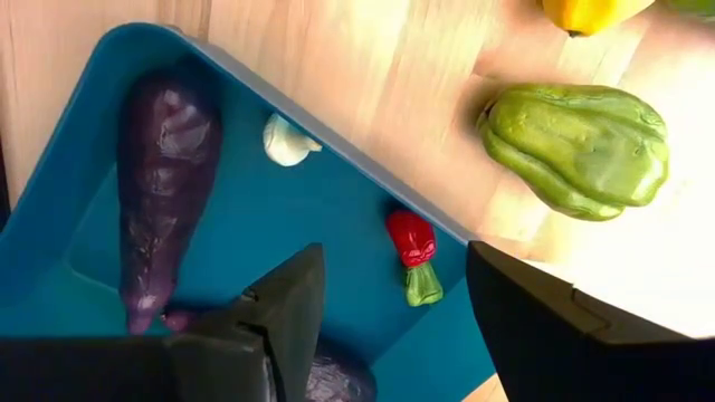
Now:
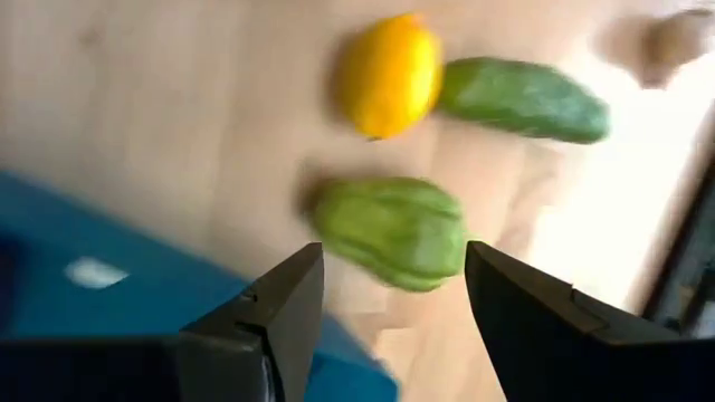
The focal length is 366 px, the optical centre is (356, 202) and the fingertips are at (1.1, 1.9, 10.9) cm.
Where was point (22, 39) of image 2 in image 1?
out of view
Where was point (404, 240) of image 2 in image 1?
[592, 157]
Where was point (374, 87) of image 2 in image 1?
out of view
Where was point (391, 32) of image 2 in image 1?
out of view
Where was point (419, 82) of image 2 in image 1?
out of view
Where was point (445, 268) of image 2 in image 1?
[634, 195]
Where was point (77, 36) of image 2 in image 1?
out of view
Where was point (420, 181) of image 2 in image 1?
[620, 91]
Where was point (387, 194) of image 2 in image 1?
[579, 102]
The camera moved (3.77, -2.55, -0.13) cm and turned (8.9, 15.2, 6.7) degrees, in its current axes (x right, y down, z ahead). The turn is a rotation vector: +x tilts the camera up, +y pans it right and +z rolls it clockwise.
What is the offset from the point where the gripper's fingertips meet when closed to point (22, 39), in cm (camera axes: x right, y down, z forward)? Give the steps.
Match in image 1: out of view, so can't triangulate
Depth: about 16.1 cm
Right of the camera: about -14.9 cm
Down from the camera: about -7.2 cm
Offset = (right, down, depth) - fingertips = (-14.9, -7.2, 16.1) - (1.1, 1.9, 10.9) = (-16.0, -9.1, 5.2) cm
Between the fingers? no
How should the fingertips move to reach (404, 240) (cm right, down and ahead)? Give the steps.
Match in image 1: (592, 157)
Lens distortion: small
Without the rotation = (592, 157) rotated by (-8.9, -15.2, -6.7) degrees = (468, 198)
Disparity in x = 468 - 404 = 64 px
Pixels from centre = 468 - 356 = 112 px
Depth = (focal length * move right - pixels from centre * move ahead) / disparity = (366 * 3.77 - 112 * (-0.13)) / 64 = (1379.82 - (-14.56)) / 64 = 1394.38 / 64 = 21.8 cm
Right of the camera = (x - centre x) * depth / focal length = (404 - 356) * 21.8 / 366 = 2.9 cm
Down from the camera = (y - centre y) * depth / focal length = (240 - 202) * 21.8 / 366 = 2.3 cm
Offset = (right, down, depth) - fingertips = (2.9, 2.3, 21.8) - (1.1, 1.9, 10.9) = (1.8, 0.4, 10.9) cm
Between the fingers? no
